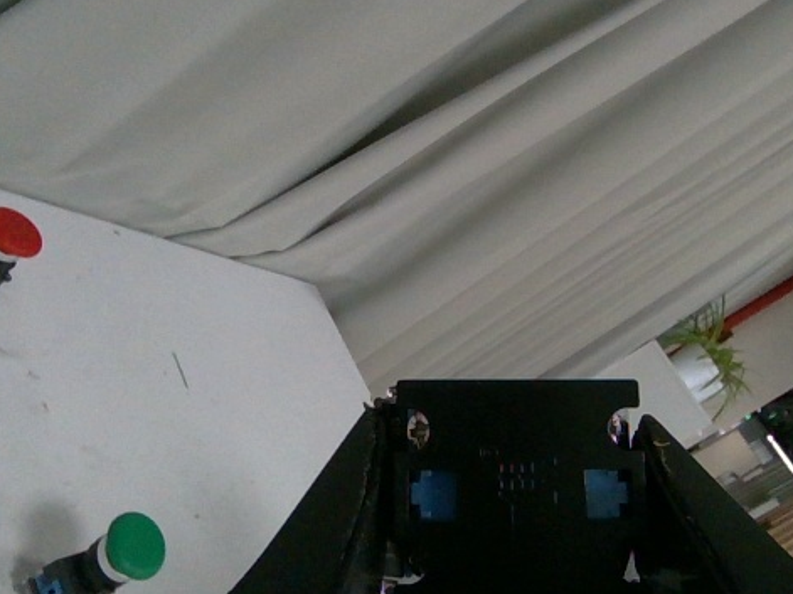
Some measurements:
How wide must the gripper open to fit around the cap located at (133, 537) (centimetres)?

approximately 3.2 centimetres

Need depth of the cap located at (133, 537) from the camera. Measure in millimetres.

approximately 367 millimetres

